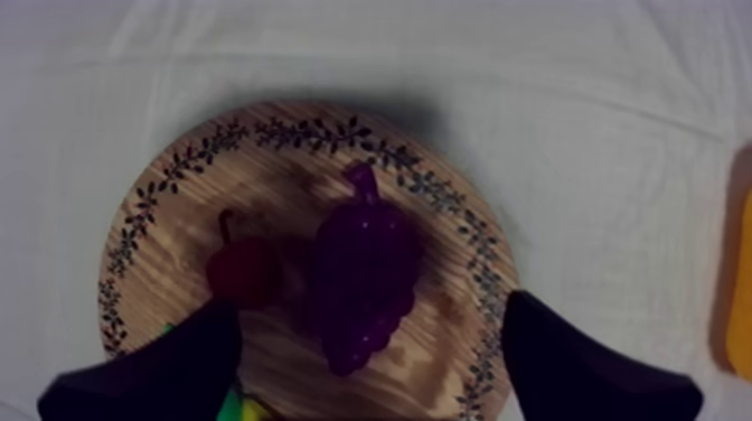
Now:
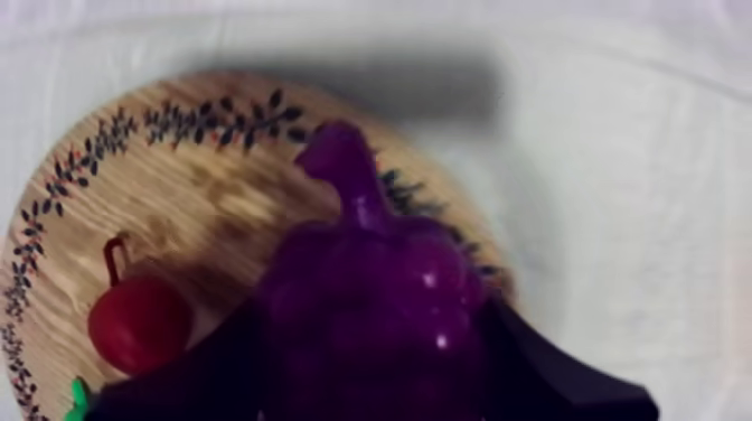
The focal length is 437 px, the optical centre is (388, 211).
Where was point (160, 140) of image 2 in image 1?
[267, 143]
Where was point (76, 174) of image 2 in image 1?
[193, 163]
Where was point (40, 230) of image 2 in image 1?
[154, 204]
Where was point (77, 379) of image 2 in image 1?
[168, 325]
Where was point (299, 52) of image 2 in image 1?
[367, 90]
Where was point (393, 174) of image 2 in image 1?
[429, 174]
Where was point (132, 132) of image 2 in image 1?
[244, 136]
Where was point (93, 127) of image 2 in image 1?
[211, 130]
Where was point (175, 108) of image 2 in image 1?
[279, 122]
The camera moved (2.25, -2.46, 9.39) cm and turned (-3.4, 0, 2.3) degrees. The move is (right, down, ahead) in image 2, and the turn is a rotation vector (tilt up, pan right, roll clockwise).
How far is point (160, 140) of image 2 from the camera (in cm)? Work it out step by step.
Match in image 1: (267, 143)
Lens distortion: too large to triangulate
Estimated depth: about 17.7 cm
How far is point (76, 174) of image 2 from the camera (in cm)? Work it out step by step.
Match in image 1: (193, 163)
Lens distortion: too large to triangulate
Estimated depth: about 17.7 cm
